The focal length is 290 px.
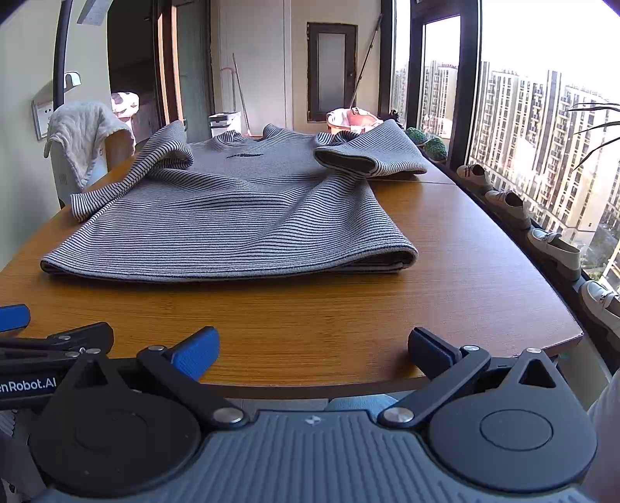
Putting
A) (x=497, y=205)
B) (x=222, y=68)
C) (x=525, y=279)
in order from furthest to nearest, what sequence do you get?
(x=222, y=68) → (x=497, y=205) → (x=525, y=279)

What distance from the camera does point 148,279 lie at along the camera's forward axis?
0.18m

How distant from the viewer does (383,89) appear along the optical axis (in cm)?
222.1

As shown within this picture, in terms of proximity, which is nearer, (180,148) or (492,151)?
(180,148)

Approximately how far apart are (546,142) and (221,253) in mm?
1181

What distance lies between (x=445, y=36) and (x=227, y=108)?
1.82 m

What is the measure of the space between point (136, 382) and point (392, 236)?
169mm

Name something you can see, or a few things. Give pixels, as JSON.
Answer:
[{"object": "window", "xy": [543, 136]}]

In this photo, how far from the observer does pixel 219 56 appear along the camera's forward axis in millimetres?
1913

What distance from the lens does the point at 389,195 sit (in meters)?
0.31

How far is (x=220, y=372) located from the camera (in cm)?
13.3

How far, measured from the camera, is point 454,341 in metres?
0.15

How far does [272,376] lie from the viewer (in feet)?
0.43

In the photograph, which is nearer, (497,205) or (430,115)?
(497,205)

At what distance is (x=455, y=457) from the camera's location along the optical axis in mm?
40

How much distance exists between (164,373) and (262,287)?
119 mm

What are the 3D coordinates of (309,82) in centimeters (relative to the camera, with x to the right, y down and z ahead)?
(-3.7, -160.4, 221.8)

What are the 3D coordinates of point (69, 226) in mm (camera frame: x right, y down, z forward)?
(-310, -45, 267)
